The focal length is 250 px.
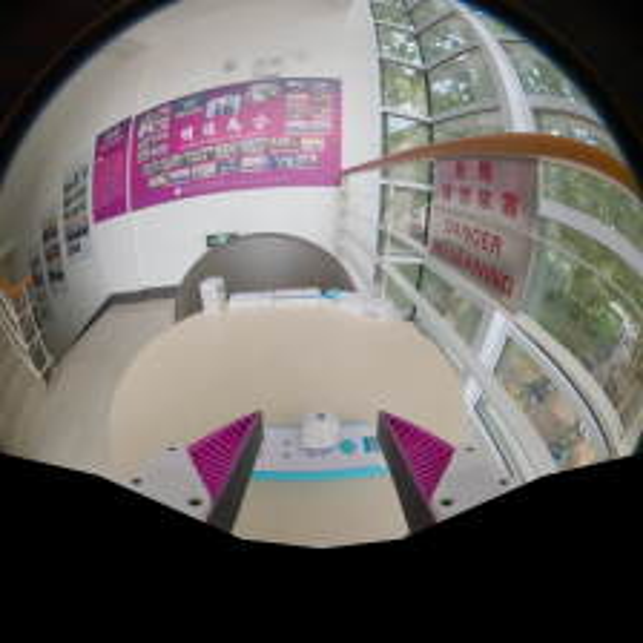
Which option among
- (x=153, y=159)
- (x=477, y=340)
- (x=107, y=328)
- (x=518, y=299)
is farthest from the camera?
(x=107, y=328)

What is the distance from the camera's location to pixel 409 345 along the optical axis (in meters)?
0.458

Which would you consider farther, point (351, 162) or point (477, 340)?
point (351, 162)

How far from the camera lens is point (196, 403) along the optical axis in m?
0.316

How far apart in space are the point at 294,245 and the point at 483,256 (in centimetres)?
90.7

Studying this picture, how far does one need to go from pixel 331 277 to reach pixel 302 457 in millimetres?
994

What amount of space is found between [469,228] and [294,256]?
85.0 centimetres

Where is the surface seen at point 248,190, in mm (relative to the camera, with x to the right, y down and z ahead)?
(-680, -1199, 2033)

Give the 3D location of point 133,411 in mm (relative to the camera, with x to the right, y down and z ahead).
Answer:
(-285, 138, 278)

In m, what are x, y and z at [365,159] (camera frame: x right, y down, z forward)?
(0.412, -1.509, 1.974)

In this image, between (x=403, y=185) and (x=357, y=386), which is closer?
(x=357, y=386)

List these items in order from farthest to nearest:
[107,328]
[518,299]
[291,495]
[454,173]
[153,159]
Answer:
[107,328]
[153,159]
[454,173]
[518,299]
[291,495]

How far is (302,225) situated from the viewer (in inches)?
89.17

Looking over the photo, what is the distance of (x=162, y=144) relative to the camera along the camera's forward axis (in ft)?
5.233

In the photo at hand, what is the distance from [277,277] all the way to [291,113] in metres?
1.727

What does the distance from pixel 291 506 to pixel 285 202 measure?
2.340 meters

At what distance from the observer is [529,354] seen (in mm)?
1093

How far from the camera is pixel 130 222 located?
1942 millimetres

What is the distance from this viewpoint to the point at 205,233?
2.195 meters

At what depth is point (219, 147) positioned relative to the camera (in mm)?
1756

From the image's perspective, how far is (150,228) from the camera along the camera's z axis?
2.055m

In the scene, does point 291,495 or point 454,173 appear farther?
point 454,173

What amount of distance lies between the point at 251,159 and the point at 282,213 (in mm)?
627
